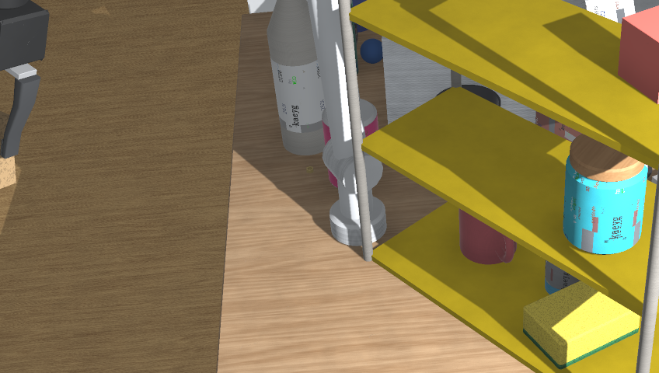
What's the range from the camera to the jar at x=602, y=197? -> Roughly 1.04 metres.
For this image, determine the depth of the sponge at x=577, y=323. -> Its depth is about 1.20 metres.
How far into the scene is the spot at x=573, y=279, counting from the camera? -> 1.27 metres, roughly.
